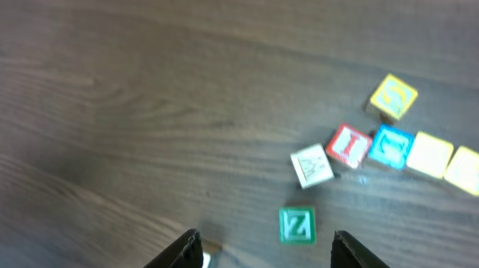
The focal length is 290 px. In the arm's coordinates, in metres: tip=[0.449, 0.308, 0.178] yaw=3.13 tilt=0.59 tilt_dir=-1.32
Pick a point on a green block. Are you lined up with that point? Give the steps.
Green block: at (296, 216)
Spot straight below the gripper: (296, 206)
Offset right in the image ≈ 0.000 m
Offset up in the image ≈ -0.008 m
Image right, in the arm's axes = (cos(yaw), sin(yaw)) = (cos(3.13), sin(3.13)) = (-1.000, 0.012)
Image up, in the arm's axes = (-sin(yaw), cos(yaw)) = (-0.012, -1.000)
Move = offset right · image right + offset up · image up = 0.000 · (-1.000, 0.012) + (-0.008) · (-0.012, -1.000) = (0.000, 0.008) m
Goal = tip + move = (0.449, 0.308) + (0.000, 0.008) = (0.449, 0.316) m
Distance to move = √(0.000² + 0.008²) = 0.008 m
Lined up (within 0.02 m)? 0.008 < 0.02, so yes
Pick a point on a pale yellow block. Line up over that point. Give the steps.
Pale yellow block: at (471, 169)
Spot straight below the gripper: (296, 206)
Offset right in the image ≈ 0.138 m
Offset up in the image ≈ 0.032 m
Image right, in the arm's axes = (cos(yaw), sin(yaw)) = (cos(3.13), sin(3.13)) = (-1.000, 0.012)
Image up, in the arm's axes = (-sin(yaw), cos(yaw)) = (-0.012, -1.000)
Move = offset right · image right + offset up · image up = 0.138 · (-1.000, 0.012) + 0.032 · (-0.012, -1.000) = (-0.138, -0.030) m
Goal = tip + move = (0.449, 0.308) + (-0.138, -0.030) = (0.311, 0.278) m
Distance to move = √((-0.138)² + (-0.030)²) = 0.141 m
Lined up to begin with (within 0.02 m)? 0.141 ≥ 0.02, so no
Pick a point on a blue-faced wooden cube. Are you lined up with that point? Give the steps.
Blue-faced wooden cube: at (392, 143)
Spot straight below the gripper: (296, 206)
Offset right in the image ≈ 0.080 m
Offset up in the image ≈ 0.054 m
Image right, in the arm's axes = (cos(yaw), sin(yaw)) = (cos(3.13), sin(3.13)) = (-1.000, 0.012)
Image up, in the arm's axes = (-sin(yaw), cos(yaw)) = (-0.012, -1.000)
Move = offset right · image right + offset up · image up = 0.080 · (-1.000, 0.012) + 0.054 · (-0.012, -1.000) = (-0.081, -0.053) m
Goal = tip + move = (0.449, 0.308) + (-0.081, -0.053) = (0.368, 0.255) m
Distance to move = √((-0.081)² + (-0.053)²) = 0.097 m
Lined up (within 0.02 m)? 0.097 ≥ 0.02, so no
